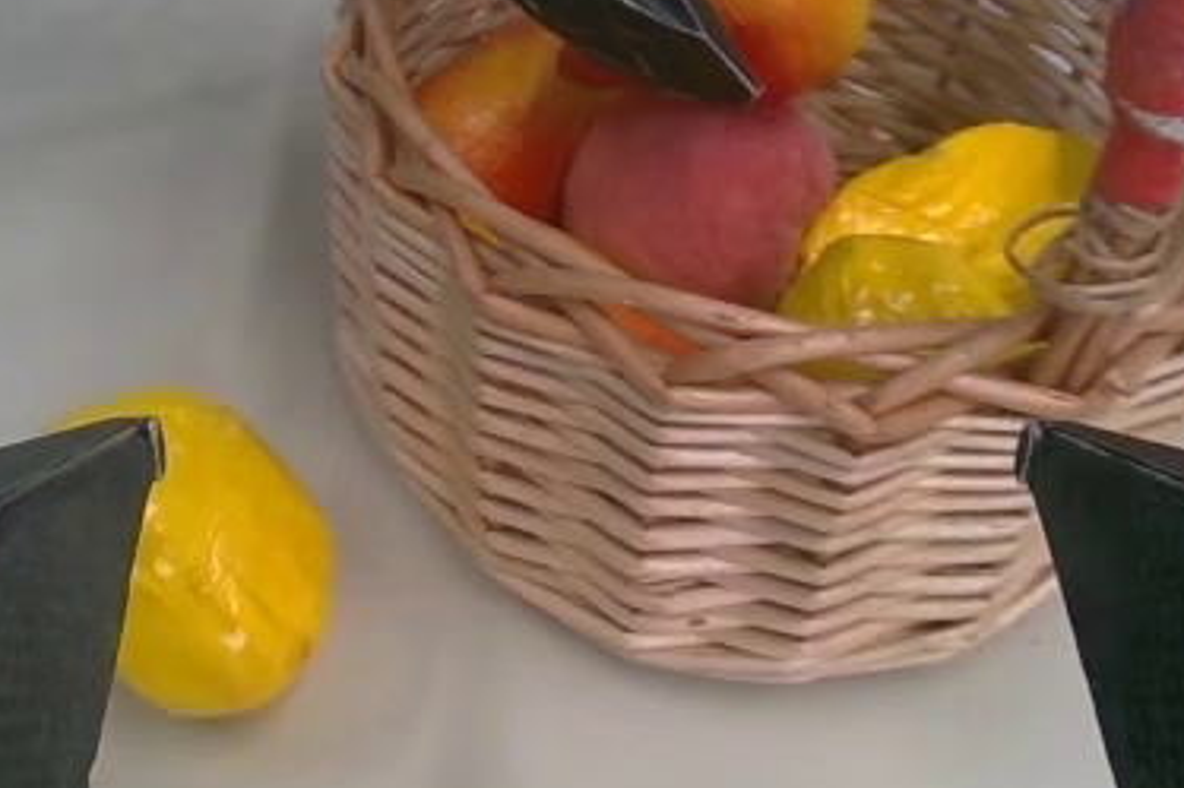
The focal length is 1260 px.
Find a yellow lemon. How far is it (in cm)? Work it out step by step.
Location: (229, 590)
Opposite edges: (176, 394), (250, 711)
Size in the image = √((250 − 176)² + (711 − 394)²) = 326 px
Physical size ≈ 6.5 cm
Depth = focal length × physical size / size in the image = 1260 × 6.5 / 326 = 25.1 cm
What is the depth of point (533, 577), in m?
0.261
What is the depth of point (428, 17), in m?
0.283
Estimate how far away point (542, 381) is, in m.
0.216
